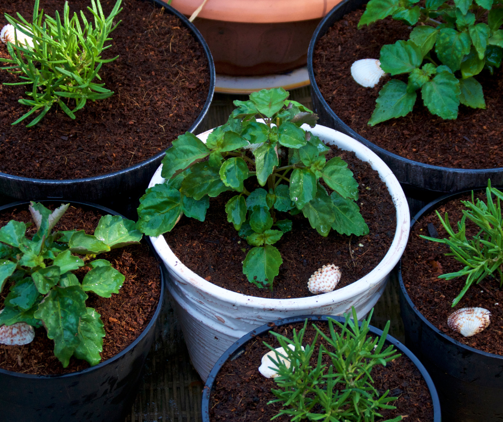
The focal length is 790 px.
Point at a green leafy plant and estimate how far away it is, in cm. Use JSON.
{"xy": [268, 170], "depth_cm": 75.2}
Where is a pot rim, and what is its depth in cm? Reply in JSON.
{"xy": [318, 298], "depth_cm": 77.9}
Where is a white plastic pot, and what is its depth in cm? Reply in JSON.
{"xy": [249, 313], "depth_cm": 79.4}
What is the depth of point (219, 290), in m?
0.784
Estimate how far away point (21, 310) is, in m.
0.744
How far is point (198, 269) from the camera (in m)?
0.817
